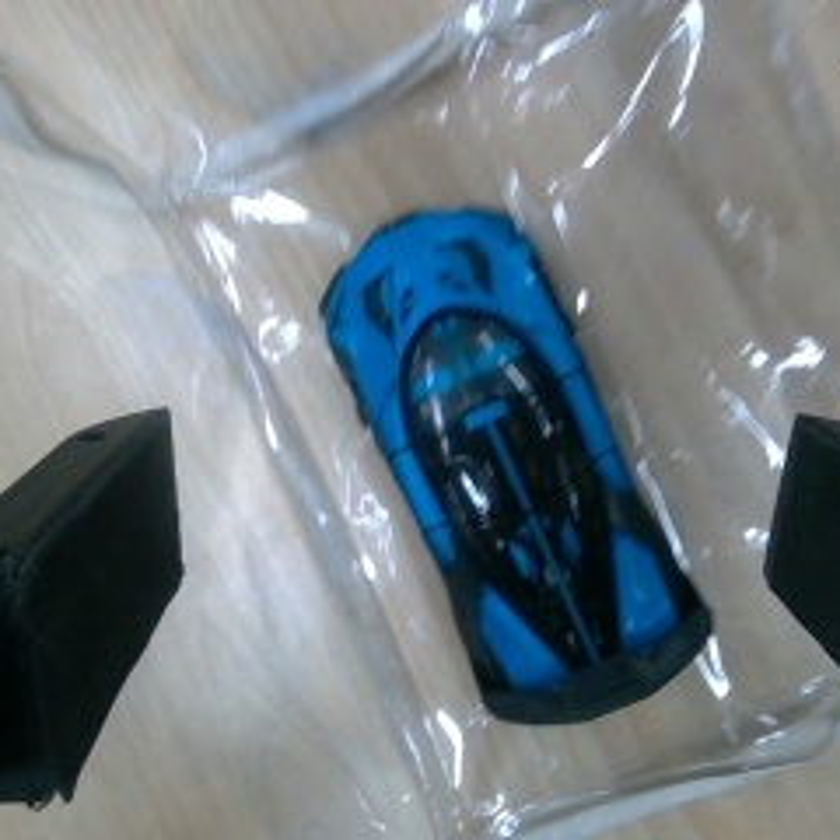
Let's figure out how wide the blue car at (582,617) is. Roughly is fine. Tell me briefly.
The blue car at (582,617): about 6 centimetres.
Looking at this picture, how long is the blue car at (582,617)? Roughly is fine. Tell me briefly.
15 centimetres, roughly.
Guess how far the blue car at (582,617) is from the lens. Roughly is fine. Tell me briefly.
21 centimetres or so.
